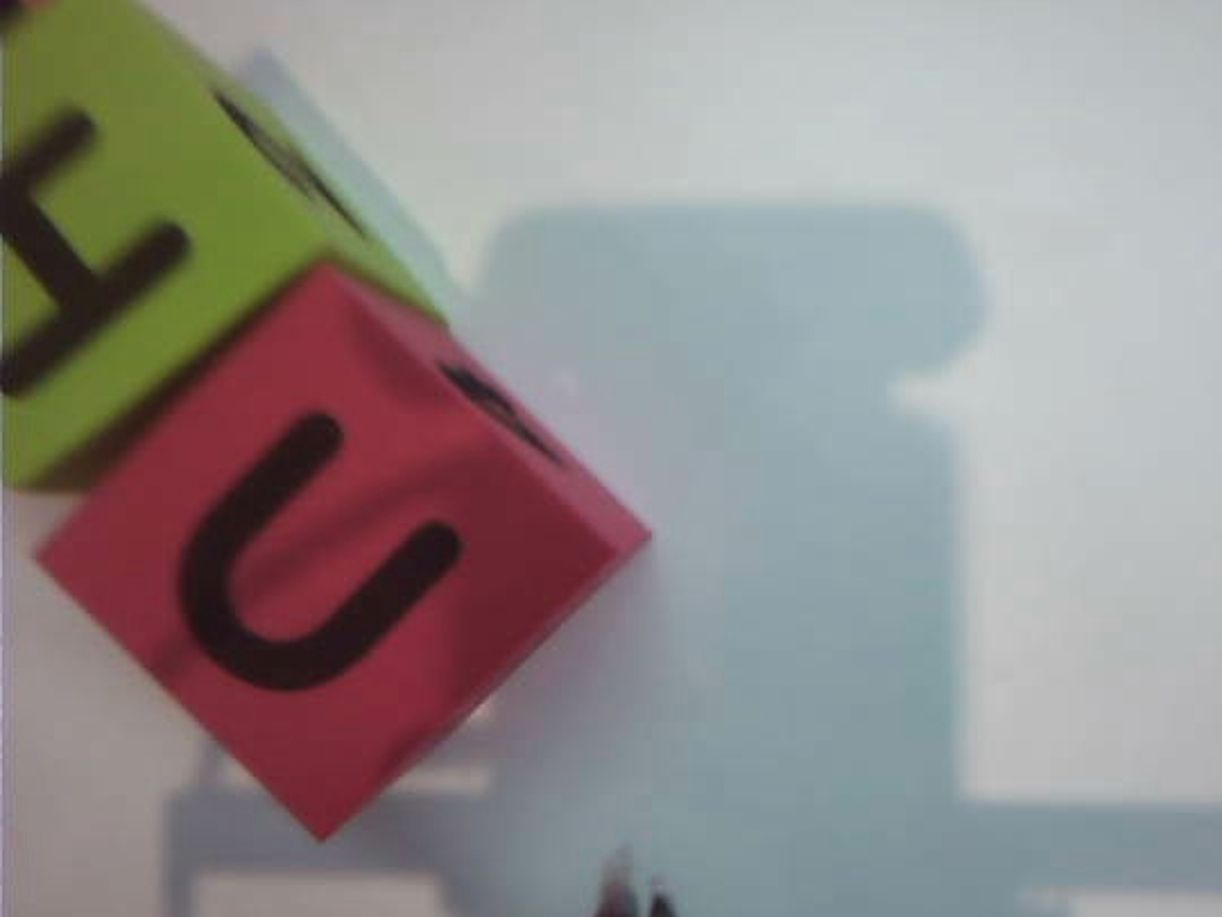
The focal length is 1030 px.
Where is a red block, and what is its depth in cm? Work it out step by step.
Pixel: (345, 535)
Edge pixels: (187, 389), (490, 692)
Size in the image = √((490 − 187)² + (692 − 389)²) = 429 px
Physical size ≈ 5.2 cm
Distance from the camera = focal length × physical size / size in the image = 1030 × 5.2 / 429 = 12.5 cm
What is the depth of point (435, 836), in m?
0.174
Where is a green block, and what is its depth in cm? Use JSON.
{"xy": [164, 207], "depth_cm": 13.0}
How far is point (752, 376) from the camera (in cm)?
17.5
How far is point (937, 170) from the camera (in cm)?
17.6
